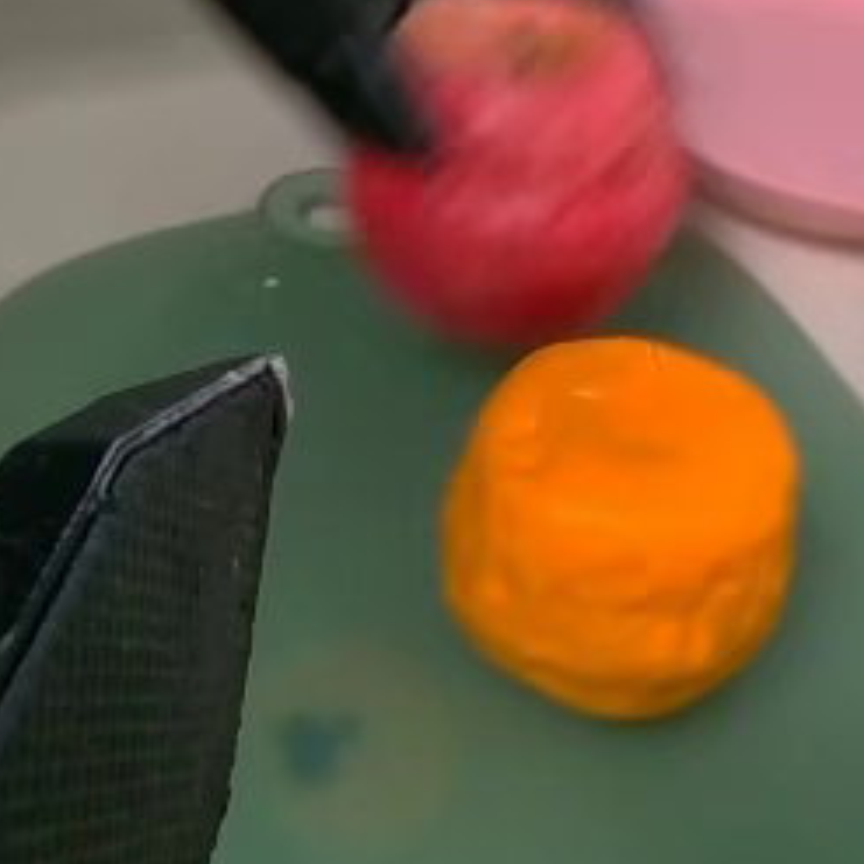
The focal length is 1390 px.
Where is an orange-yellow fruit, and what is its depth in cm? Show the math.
Position in the image: (620, 505)
Endpoints: (575, 709), (665, 349)
Apparent size = √((665 − 575)² + (709 − 349)²) = 371 px
Real size ≈ 7.2 cm
Depth = focal length × real size / apparent size = 1390 × 7.2 / 371 = 27.0 cm
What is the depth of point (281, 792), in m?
0.253
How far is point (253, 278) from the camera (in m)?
0.351
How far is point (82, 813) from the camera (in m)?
0.065
